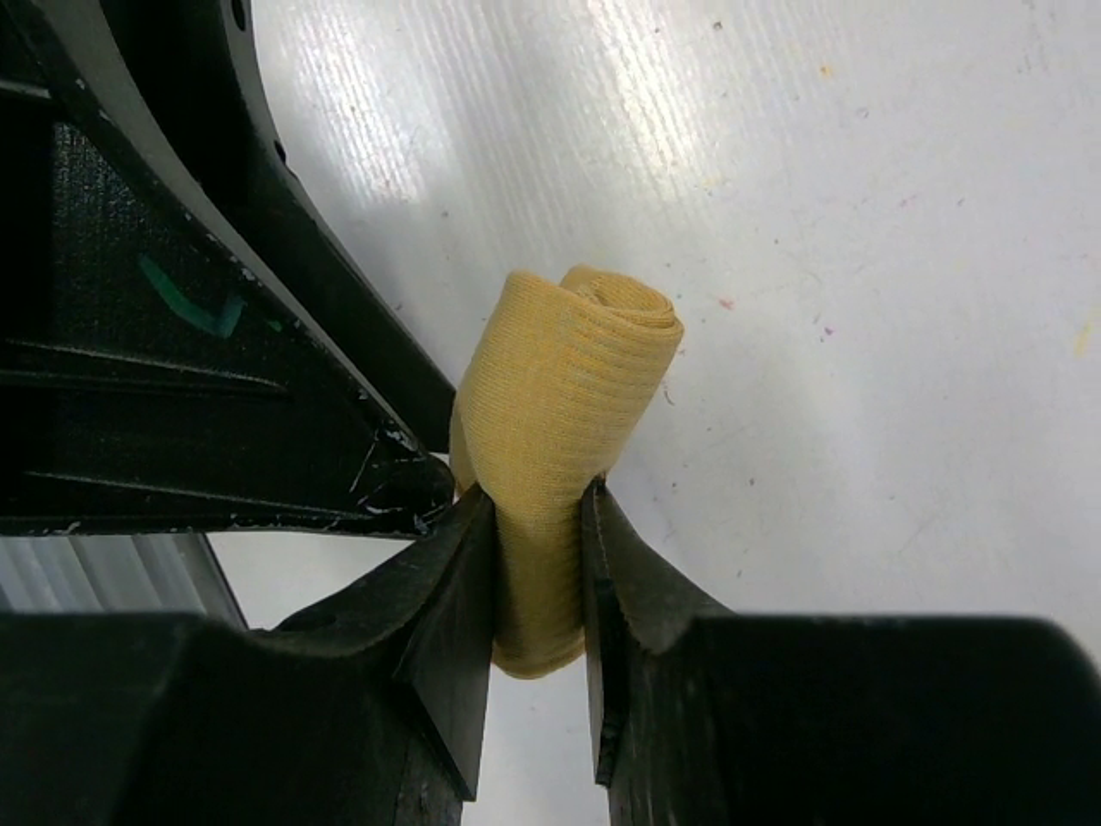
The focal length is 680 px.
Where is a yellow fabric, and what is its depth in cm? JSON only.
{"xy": [572, 357], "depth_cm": 11.7}
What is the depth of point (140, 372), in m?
0.107
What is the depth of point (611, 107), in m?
0.261
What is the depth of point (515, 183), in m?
0.268
